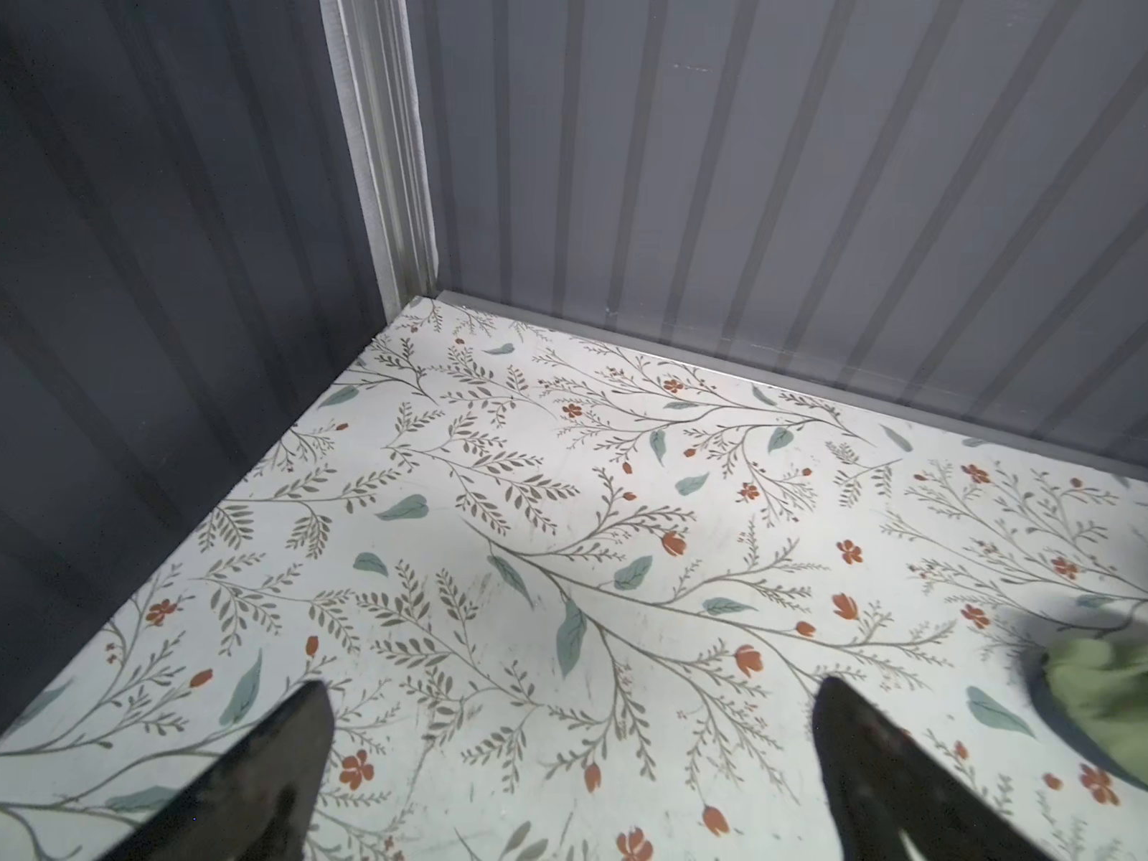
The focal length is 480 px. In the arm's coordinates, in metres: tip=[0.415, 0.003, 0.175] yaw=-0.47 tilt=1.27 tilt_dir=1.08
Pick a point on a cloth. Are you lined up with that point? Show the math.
Cloth: at (1141, 709)
Where the gripper would land if lowered vertically: (539, 850)
Error right in the picture ≈ 0.287 m
Error up in the picture ≈ 0.045 m
Picture right, in the arm's axes = (cos(yaw), sin(yaw)) = (cos(-0.47), sin(-0.47)) = (0.892, -0.453)
Picture up, in the arm's axes = (-sin(yaw), cos(yaw)) = (0.453, 0.892)
Move = error right × picture right + error up × picture up = 0.287 × (0.892, -0.453) + 0.045 × (0.453, 0.892) = (0.276, -0.090) m
Goal = tip + move = (0.415, 0.003) + (0.276, -0.090) = (0.691, -0.087) m
Distance to move = √(0.276² + (-0.090)²) = 0.290 m
Lined up (within 0.02 m)? 0.290 ≥ 0.02, so no
